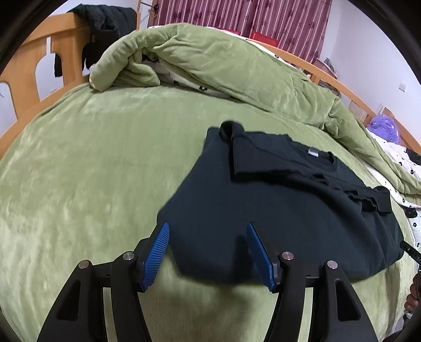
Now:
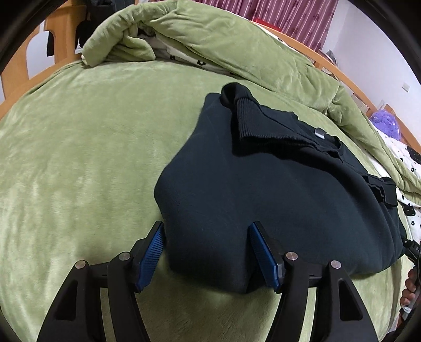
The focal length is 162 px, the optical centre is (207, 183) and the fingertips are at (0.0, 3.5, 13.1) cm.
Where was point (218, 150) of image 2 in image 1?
[217, 183]
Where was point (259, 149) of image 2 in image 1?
[252, 178]
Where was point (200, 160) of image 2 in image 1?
[204, 192]
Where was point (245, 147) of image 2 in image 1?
[241, 177]
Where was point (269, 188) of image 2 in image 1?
[257, 212]
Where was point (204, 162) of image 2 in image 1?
[206, 194]
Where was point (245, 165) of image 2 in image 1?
[239, 194]
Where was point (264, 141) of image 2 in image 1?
[255, 173]
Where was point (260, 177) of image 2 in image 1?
[250, 203]
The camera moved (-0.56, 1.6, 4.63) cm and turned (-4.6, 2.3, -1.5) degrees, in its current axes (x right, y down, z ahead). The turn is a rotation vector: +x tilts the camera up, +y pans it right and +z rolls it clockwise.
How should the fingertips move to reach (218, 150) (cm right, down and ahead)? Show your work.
Same point in image 1: (217, 183)
Lens distortion: small
Corrected for the turn = (217, 183) rotated by (4.6, -2.3, 1.5) degrees = (211, 170)
Shift in y = 170 - 150 = 20 px
Pixels from centre = 170 - 183 = -13 px
Depth = (focal length * move down - pixels from centre * move ahead) / shift = (162 * 1.6 - (-13) * 4.63) / 20 = (259.2 - (-60.19)) / 20 = 319.39 / 20 = 16.0 cm
Right of the camera = (x - centre x) * depth / focal length = (218 - 207) * 16.0 / 162 = 1.1 cm
Down from the camera = (y - centre y) * depth / focal length = (150 - 183) * 16.0 / 162 = -3.3 cm
Offset = (right, down, depth) - fingertips = (1.1, -3.3, 16.0) - (0.0, 3.5, 13.1) = (1.1, -6.8, 2.9) cm
If I closed now, would that point be between the fingertips? no
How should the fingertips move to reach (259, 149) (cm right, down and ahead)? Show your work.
Same point in image 1: (252, 178)
Lens distortion: too large to triangulate
Estimated depth: about 17.1 cm
Right of the camera: about 5.7 cm
Down from the camera: about -3.7 cm
Offset = (right, down, depth) - fingertips = (5.7, -3.7, 17.1) - (0.0, 3.5, 13.1) = (5.7, -7.2, 4.0) cm
If I closed now, would that point be between the fingertips? no
